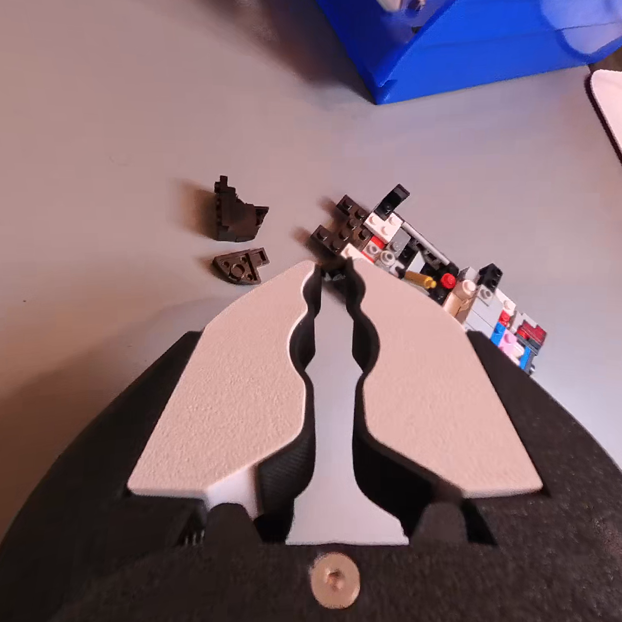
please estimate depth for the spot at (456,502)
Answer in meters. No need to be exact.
0.06 m.
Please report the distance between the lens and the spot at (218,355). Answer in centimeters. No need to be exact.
9 cm.
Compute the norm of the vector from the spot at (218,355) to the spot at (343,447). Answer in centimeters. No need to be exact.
11 cm.
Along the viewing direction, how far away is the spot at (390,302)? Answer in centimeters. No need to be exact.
10 cm.
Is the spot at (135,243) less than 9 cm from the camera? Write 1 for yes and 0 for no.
0
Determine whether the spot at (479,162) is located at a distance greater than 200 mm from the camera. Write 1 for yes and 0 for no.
1
